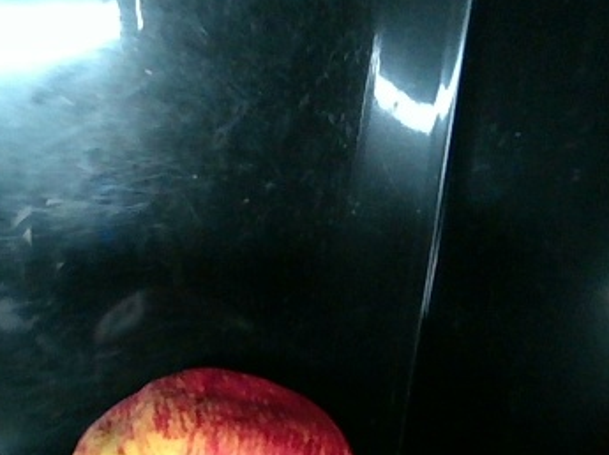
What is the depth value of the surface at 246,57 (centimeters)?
Looks like 19.7 cm.

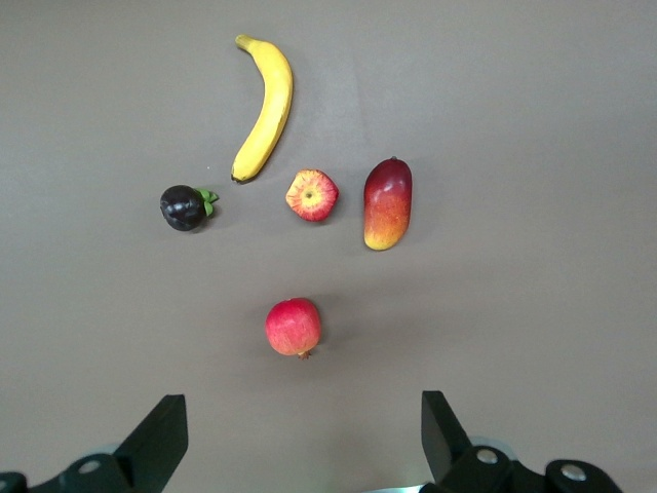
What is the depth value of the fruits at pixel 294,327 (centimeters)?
Looks like 53.2 cm.

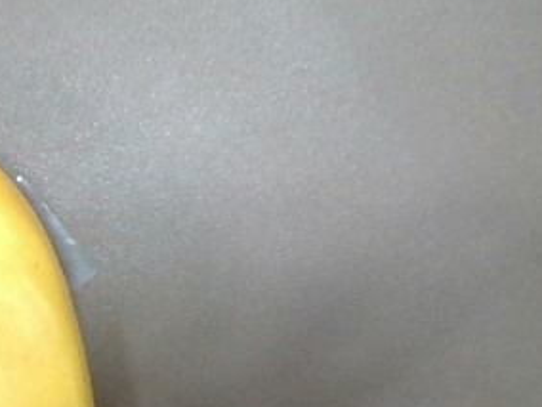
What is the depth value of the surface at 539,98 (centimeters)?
Looks like 19.5 cm.

